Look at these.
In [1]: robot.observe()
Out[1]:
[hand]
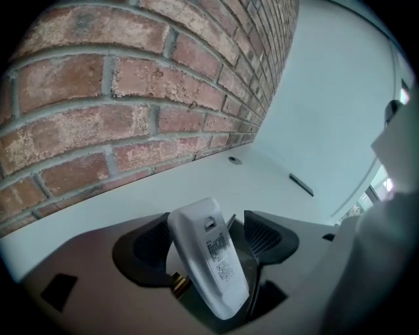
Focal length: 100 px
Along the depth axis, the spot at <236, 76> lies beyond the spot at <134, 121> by 92 mm.
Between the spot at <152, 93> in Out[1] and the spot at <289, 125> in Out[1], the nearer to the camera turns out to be the spot at <152, 93> in Out[1].
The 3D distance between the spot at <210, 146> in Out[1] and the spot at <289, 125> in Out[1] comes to 735 mm.
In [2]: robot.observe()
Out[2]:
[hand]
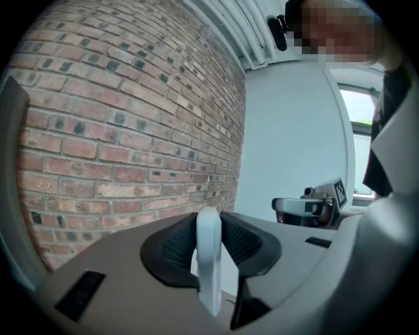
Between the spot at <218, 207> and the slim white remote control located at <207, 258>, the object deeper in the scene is the spot at <218, 207>.
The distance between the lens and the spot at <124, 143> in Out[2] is 260 mm.
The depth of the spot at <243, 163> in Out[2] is 1029 mm.
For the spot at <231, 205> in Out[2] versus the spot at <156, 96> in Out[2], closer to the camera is the spot at <156, 96> in Out[2].
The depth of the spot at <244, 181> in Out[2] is 1005 mm.
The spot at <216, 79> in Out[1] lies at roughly 170 mm from the camera.
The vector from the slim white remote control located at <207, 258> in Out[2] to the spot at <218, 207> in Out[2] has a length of 741 mm.
